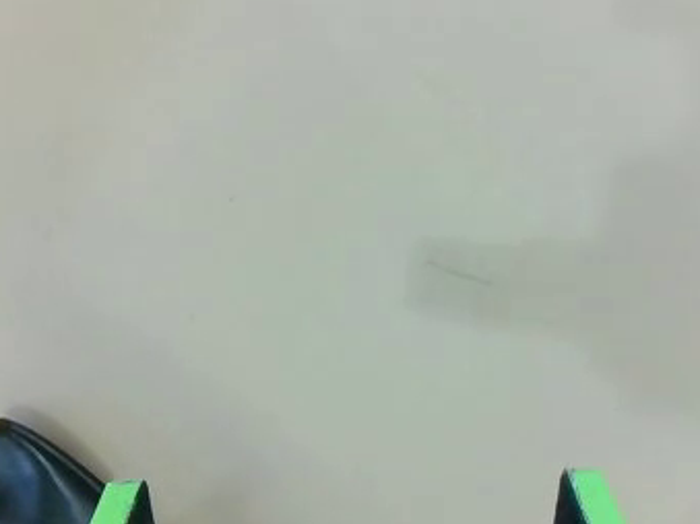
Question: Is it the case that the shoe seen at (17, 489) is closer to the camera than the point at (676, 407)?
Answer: no

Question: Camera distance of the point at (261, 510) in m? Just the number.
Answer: 0.352

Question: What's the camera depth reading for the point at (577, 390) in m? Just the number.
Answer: 0.305

